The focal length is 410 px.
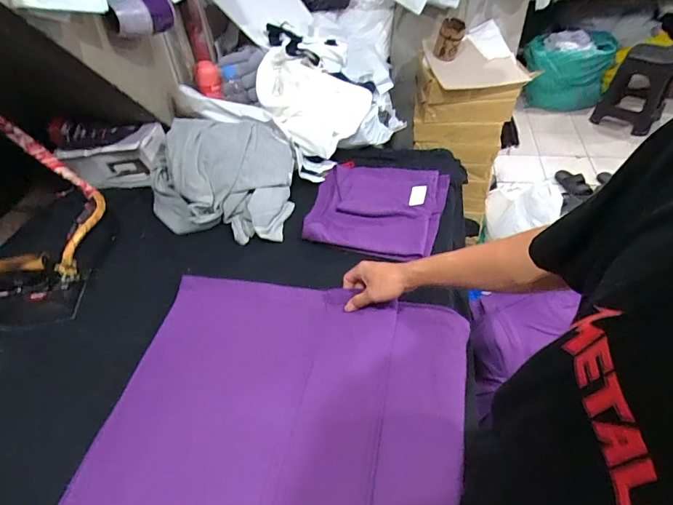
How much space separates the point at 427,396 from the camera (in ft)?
2.043

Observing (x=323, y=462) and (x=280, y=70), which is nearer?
(x=323, y=462)

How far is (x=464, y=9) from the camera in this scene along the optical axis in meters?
1.419

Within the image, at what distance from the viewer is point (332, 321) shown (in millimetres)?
717

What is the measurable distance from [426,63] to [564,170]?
4.606ft

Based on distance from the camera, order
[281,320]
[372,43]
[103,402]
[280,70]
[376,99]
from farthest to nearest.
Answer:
[372,43] > [376,99] > [280,70] > [103,402] > [281,320]

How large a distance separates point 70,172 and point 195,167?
0.914 feet

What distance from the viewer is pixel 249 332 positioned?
70.8 cm

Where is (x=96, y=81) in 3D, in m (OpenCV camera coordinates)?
(-0.480, -0.342, 0.820)

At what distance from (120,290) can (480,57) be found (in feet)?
4.395

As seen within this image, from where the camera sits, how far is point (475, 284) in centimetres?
58.3

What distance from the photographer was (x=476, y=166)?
153.7 cm

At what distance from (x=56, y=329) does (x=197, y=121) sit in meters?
0.508

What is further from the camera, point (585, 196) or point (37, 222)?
point (585, 196)

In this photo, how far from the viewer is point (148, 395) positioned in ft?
2.068

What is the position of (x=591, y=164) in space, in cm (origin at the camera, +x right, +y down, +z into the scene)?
(149.7, -51.3, 240.3)

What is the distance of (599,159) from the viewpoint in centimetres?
242.9

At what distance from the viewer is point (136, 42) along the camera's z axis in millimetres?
828

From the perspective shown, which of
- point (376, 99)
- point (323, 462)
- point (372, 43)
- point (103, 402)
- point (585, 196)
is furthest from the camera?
point (585, 196)

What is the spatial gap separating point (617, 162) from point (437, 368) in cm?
244.0

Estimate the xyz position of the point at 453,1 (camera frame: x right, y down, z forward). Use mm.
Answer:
(416, -887, 1453)

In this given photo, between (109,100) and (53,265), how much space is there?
0.374 meters
